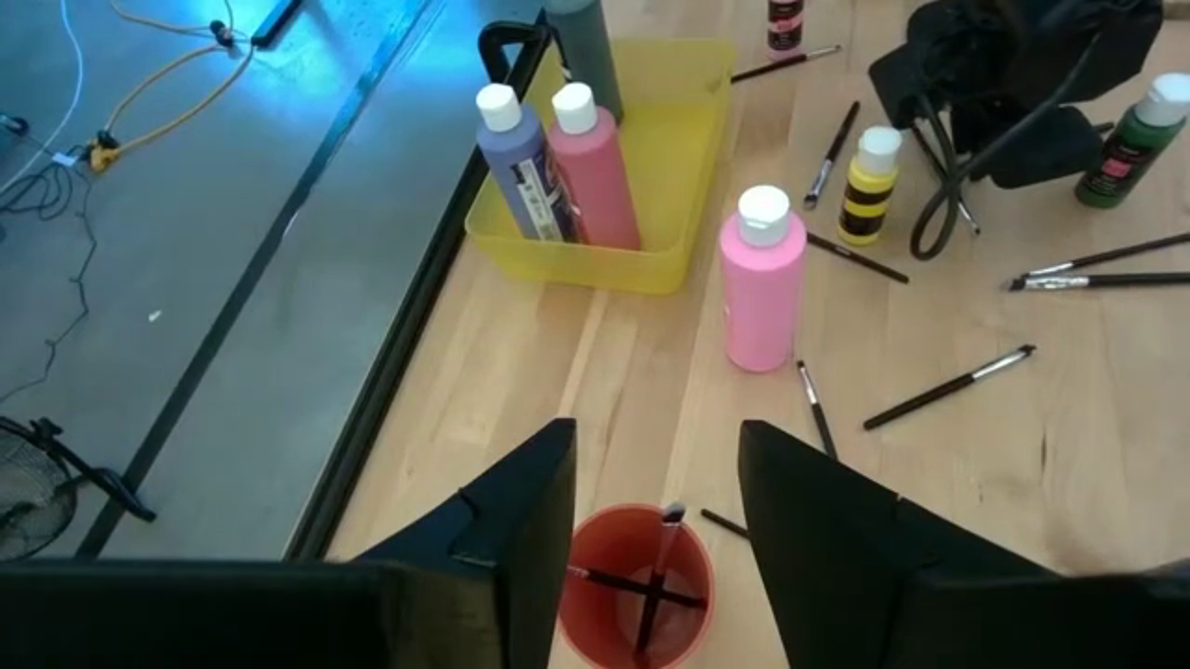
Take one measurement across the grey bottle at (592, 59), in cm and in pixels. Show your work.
Actual size ≈ 4.4 cm
Opposite edges: (564, 65), (611, 56)
Apparent size = √((611 - 564)² + (65 - 56)²) = 48 px
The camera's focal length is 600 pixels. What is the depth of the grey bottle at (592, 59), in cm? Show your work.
Depth = focal length · actual size / apparent size = 600 · 4.4 / 48 = 55.0 cm
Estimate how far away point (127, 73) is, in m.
2.647
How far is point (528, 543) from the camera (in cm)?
6.7
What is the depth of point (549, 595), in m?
0.082
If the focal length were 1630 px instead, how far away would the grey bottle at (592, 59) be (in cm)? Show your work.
Depth = focal length · actual size / apparent size = 1630 · 4.4 / 48 = 149.4 cm
